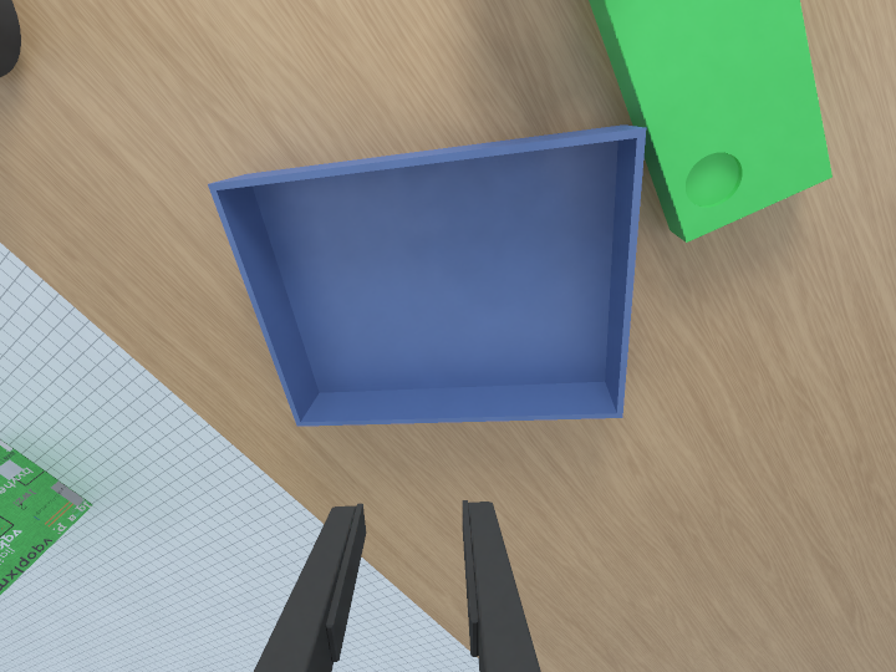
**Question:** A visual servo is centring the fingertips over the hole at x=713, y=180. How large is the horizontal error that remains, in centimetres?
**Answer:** 16.7

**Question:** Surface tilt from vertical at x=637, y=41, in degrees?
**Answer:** 90

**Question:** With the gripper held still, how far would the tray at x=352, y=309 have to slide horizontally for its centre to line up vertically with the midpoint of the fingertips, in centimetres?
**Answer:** 4.3

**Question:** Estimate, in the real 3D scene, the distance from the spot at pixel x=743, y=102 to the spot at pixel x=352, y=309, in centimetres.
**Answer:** 31.1

